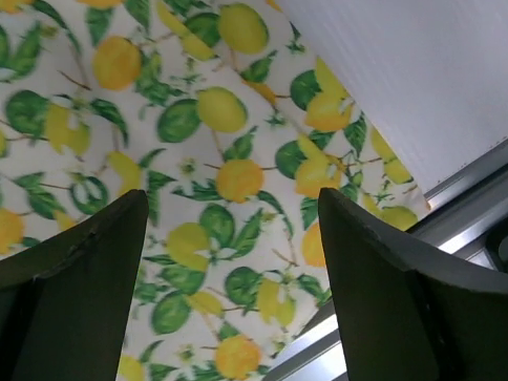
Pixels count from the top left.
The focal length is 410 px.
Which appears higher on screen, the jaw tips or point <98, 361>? the jaw tips
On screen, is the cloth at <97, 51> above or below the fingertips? above
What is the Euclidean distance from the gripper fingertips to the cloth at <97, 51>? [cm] 9.0
